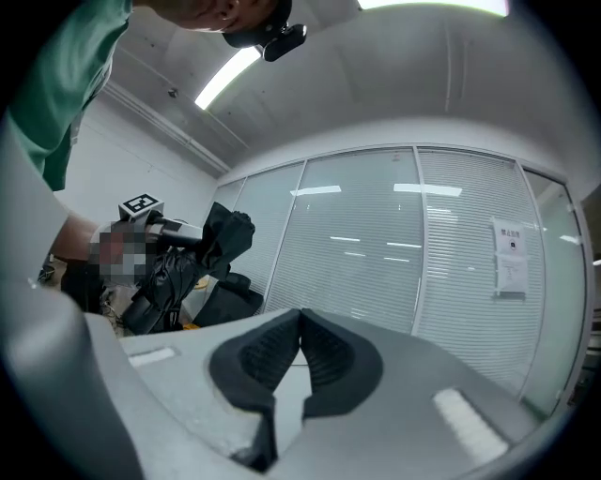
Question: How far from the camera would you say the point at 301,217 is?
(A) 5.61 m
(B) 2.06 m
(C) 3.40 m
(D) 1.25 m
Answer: (D)

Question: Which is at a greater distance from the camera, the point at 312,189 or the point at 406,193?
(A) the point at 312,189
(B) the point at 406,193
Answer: (A)

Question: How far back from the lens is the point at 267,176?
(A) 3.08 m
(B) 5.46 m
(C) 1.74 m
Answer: (C)

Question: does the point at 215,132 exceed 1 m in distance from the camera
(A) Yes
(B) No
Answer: (A)

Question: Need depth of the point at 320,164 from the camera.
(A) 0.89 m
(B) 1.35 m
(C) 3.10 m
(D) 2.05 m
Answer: (B)

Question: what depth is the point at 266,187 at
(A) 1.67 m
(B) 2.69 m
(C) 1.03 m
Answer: (A)

